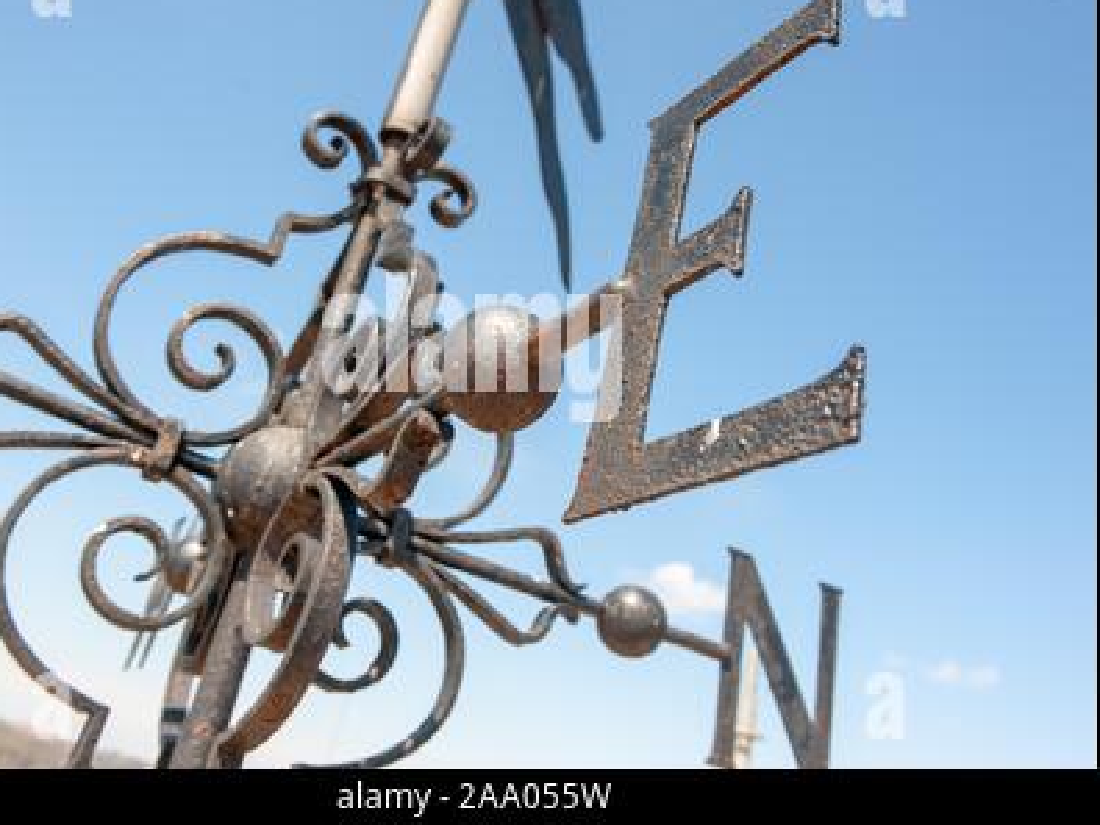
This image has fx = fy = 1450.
Estimate the camera's range to the metal scroll curl at 95,584. ~73 centimeters
